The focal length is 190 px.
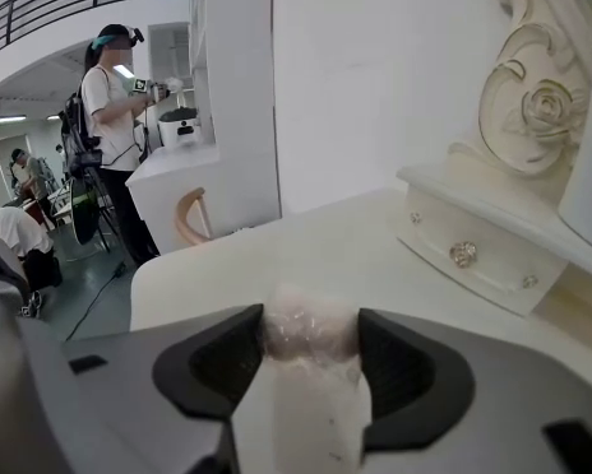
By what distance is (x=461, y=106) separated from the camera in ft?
0.585

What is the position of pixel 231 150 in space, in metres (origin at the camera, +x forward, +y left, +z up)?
(0.699, 0.259, 0.332)

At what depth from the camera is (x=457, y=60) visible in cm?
14.9

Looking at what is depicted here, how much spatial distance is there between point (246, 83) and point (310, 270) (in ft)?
2.447

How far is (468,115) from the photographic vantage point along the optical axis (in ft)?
0.571

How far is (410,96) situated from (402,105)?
2.1cm

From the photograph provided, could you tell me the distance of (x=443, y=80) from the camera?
0.599 feet

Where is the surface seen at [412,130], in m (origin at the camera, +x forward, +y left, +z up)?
(0.265, -0.199, 0.182)

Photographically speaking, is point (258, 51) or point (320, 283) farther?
point (258, 51)

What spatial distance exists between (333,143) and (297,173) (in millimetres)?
239

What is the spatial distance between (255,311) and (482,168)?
291mm

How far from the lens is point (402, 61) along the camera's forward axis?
0.220 meters

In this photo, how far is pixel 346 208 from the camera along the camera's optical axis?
301 millimetres

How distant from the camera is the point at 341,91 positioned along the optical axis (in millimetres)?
367

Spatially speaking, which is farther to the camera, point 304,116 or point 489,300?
point 304,116

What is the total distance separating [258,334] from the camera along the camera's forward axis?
9.5cm

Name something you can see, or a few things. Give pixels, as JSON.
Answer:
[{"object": "little plastic-wrapped packet", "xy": [305, 408]}]
